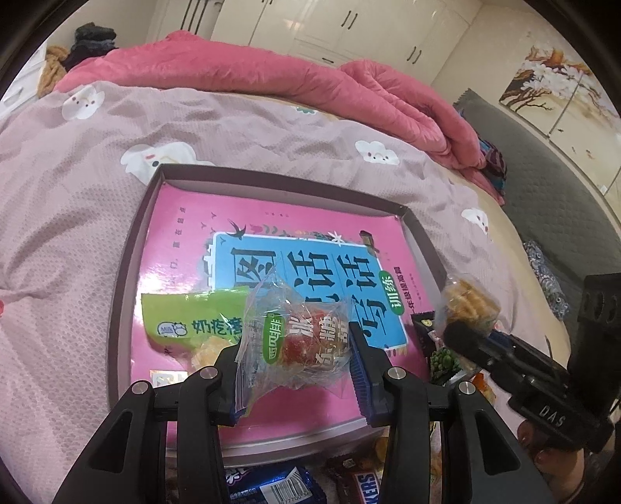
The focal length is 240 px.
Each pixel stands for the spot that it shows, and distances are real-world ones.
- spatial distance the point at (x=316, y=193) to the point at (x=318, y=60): 248.6 centimeters
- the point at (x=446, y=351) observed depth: 18.4 centimeters
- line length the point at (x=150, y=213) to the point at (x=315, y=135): 28.3 centimeters
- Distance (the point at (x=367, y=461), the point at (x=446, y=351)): 12.3 centimeters
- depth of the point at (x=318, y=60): 175.0 centimeters
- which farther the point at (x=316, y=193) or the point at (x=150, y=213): the point at (x=316, y=193)
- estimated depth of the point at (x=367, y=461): 11.8 centimeters
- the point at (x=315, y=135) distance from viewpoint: 34.3 centimeters
